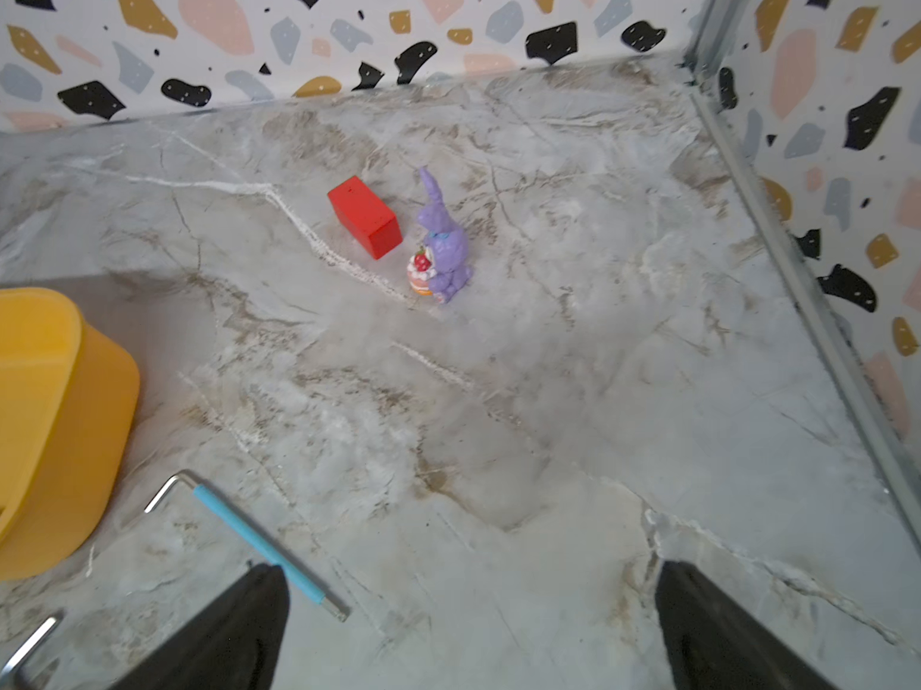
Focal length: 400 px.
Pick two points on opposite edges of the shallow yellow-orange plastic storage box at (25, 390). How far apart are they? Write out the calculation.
Real size ≈ 15.8 cm
Edges: (25, 288), (25, 576)
Size in pixels = 576 - 288 = 288 px
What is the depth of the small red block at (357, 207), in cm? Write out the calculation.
Real size ≈ 6.4 cm
Edges: (337, 186), (394, 246)
Size in pixels = sqrt((394 - 337)^2 + (246 - 186)^2) = 83 px
Depth = focal length * real size / size in pixels = 400 * 6.4 / 83 = 30.8 cm
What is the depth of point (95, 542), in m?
0.249
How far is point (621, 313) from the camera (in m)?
0.297
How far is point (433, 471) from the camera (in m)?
0.257
